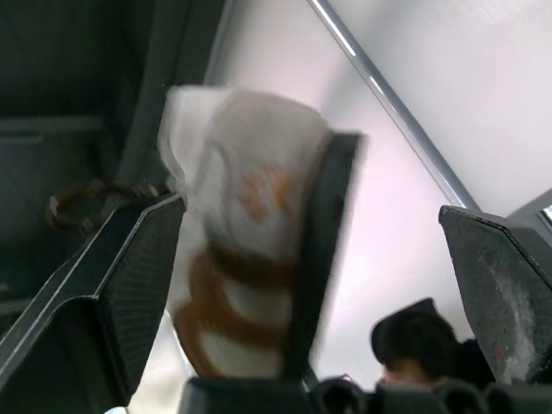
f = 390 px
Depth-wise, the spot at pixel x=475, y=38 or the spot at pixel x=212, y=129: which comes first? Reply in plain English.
Of the spot at pixel x=212, y=129 and the spot at pixel x=475, y=38, the one nearer the lens is the spot at pixel x=212, y=129.

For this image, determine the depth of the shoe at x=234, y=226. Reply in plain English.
From the look of it, the shoe at x=234, y=226 is 111 mm from the camera.

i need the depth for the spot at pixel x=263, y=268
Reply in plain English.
The spot at pixel x=263, y=268 is at a depth of 108 mm.

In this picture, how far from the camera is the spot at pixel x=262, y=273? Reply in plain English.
From where the picture was taken, the spot at pixel x=262, y=273 is about 108 mm away.

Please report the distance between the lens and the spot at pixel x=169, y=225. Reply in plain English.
From the lens, the spot at pixel x=169, y=225 is about 93 mm away.

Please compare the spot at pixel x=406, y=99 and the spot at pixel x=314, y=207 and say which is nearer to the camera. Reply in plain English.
In the comparison between the spot at pixel x=406, y=99 and the spot at pixel x=314, y=207, the closer to the camera is the spot at pixel x=314, y=207.

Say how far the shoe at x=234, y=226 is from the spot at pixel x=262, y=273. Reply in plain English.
The shoe at x=234, y=226 and the spot at pixel x=262, y=273 are 16 mm apart.

